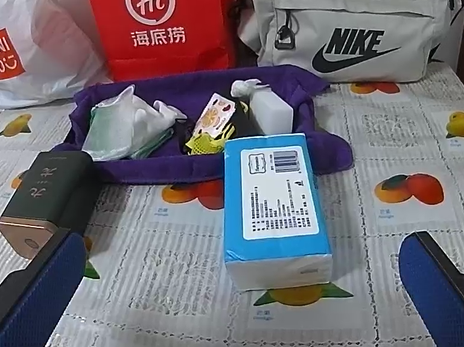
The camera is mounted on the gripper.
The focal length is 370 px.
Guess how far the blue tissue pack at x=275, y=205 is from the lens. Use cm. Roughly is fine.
33 centimeters
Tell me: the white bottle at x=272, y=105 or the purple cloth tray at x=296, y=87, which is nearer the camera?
the white bottle
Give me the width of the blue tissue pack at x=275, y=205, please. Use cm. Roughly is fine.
9 centimeters
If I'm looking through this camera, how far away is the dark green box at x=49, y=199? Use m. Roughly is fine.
0.35 meters
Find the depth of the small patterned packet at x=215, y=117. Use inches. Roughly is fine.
19 inches
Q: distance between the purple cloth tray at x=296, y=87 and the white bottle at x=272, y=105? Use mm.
97 millimeters
